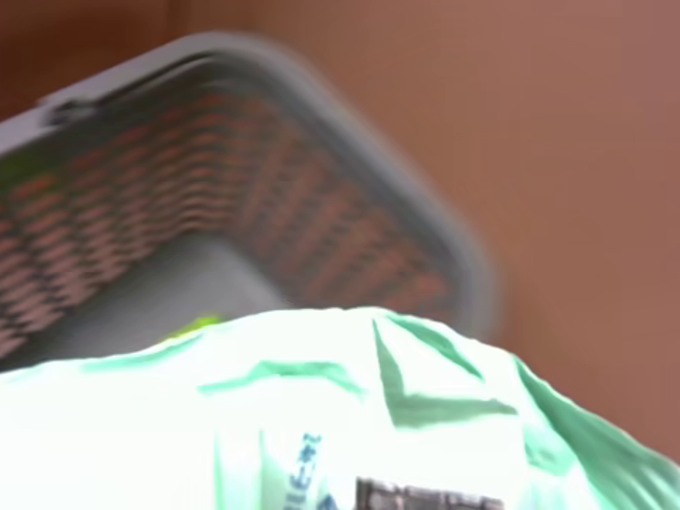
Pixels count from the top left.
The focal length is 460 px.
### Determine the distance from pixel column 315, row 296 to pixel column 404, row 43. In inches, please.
11.2 inches

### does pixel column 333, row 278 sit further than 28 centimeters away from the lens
yes

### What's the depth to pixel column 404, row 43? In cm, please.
47.5 centimeters

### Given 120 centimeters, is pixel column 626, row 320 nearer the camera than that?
yes

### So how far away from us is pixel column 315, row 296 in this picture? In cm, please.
51.0 centimeters

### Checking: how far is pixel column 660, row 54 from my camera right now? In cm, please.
34.6 centimeters

